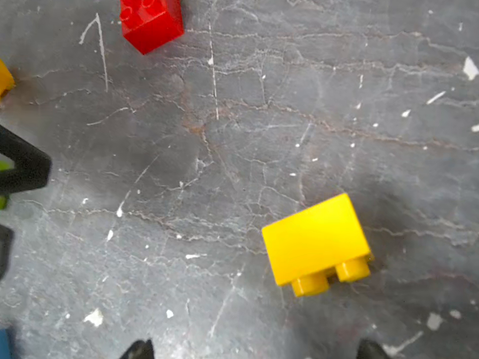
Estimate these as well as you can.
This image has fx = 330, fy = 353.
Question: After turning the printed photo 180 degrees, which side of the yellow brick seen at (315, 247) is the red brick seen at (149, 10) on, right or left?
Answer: Right

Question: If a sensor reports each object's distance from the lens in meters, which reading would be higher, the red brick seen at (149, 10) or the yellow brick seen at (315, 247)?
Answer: The red brick

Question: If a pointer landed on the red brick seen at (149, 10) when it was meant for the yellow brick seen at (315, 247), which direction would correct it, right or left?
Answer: Right

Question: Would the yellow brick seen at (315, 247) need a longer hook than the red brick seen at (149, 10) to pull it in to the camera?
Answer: No

